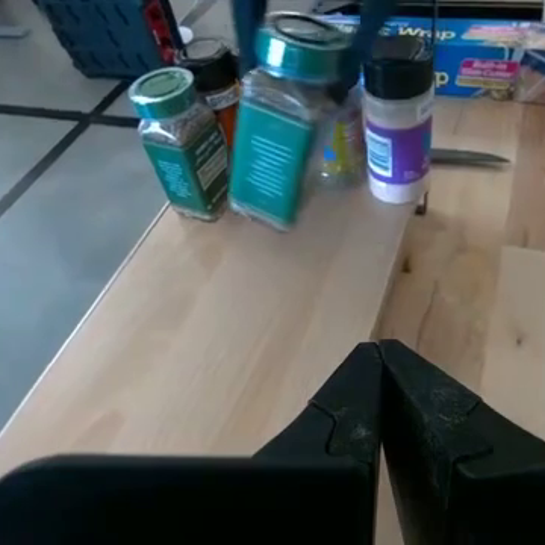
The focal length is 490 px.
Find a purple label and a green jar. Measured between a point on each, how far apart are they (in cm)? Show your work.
Purple label: pixel (398, 127), depth ~ 32.1 cm
Green jar: pixel (180, 144), depth ~ 33.0 cm
Gap in the image plane ~ 14.6 cm
Depth gap = 33.0 - 32.1 = 0.9 cm
Distance = sqrt(gap in the image plane**2 + depth gap**2) = sqrt(14.6**2 + 0.9**2) = 14.6 cm
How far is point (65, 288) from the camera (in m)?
1.532
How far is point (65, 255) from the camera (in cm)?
162.8
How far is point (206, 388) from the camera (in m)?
0.297
